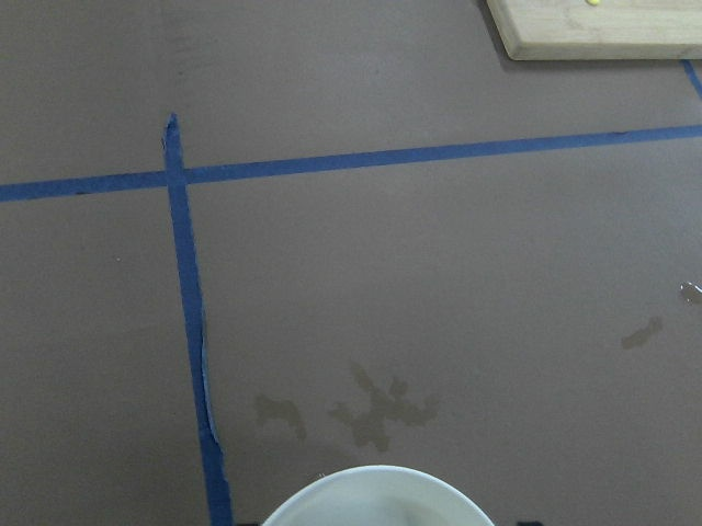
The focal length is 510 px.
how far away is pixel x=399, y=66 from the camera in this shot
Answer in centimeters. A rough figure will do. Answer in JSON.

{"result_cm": 34}

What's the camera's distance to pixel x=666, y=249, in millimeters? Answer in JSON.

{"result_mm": 334}

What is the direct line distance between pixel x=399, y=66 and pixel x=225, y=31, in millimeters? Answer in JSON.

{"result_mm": 114}

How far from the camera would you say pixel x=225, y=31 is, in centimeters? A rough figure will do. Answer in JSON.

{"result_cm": 32}

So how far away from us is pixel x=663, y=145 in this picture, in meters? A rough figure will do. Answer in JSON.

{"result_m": 0.37}

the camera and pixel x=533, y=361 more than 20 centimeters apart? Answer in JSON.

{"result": true}

